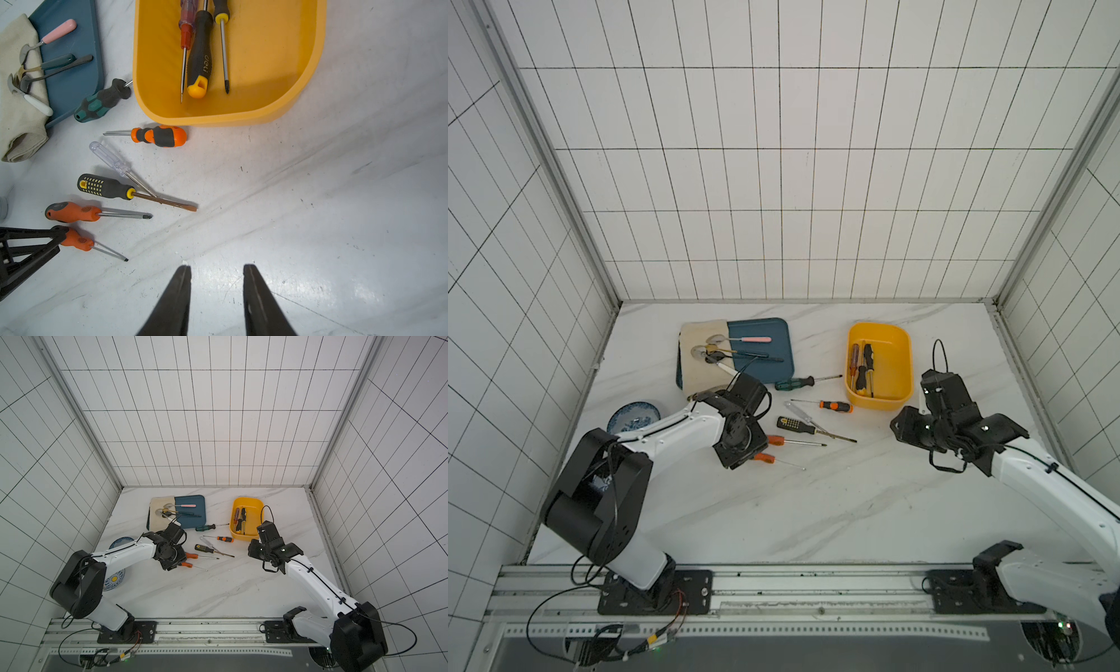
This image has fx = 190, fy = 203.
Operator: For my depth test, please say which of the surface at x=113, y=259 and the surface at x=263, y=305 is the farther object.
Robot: surface at x=113, y=259
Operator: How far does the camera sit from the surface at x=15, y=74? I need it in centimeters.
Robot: 36.6
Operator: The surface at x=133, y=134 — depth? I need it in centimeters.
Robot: 24.1
